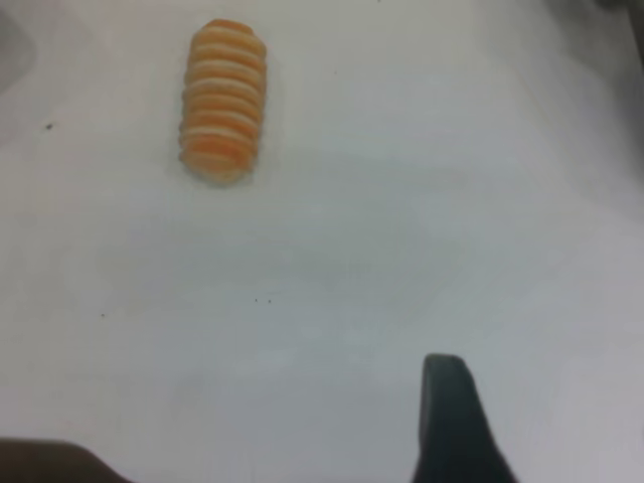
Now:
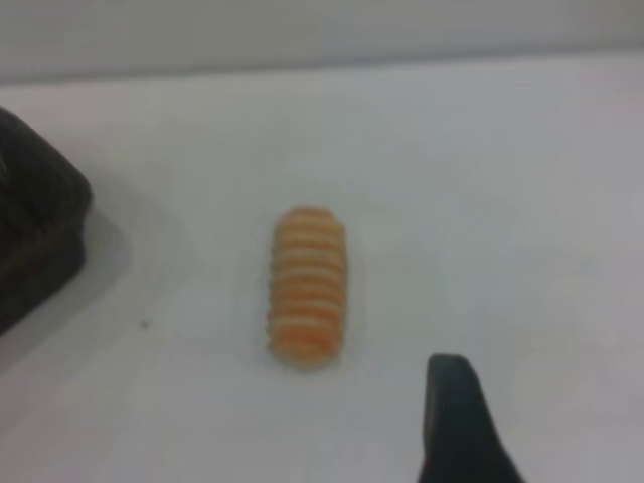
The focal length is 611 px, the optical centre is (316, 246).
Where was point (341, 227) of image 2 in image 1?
[263, 47]
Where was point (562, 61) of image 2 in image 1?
out of view
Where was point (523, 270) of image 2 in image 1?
[436, 108]
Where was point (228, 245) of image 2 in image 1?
[142, 55]
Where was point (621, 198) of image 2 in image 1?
[534, 50]
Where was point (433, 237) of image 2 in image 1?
[354, 70]
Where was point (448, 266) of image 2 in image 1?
[365, 98]
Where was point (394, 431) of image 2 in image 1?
[300, 242]
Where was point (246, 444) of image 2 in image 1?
[153, 246]
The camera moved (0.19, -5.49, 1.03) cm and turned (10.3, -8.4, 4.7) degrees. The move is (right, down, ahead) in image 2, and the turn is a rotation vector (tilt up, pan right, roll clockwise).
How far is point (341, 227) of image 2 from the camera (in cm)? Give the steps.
Same point in image 1: (263, 47)
Lens distortion: small
With the camera's turn undone = (263, 47) rotated by (-10.3, 8.4, -4.7) degrees = (342, 165)
Disparity in y = 165 - 227 = -62 px
Pixels from centre = 165 - 246 = -81 px
Depth = (focal length × move down - pixels from centre × move ahead) / disparity = (611 × (-5.49) - (-81) × 1.03) / (-62) = (-3354.39 - (-83.43)) / (-62) = -3270.96 / (-62) = 52.8 cm
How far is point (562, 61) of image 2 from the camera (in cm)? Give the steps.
Same point in image 1: out of view, so can't triangulate
Estimated depth ≈ 65.8 cm
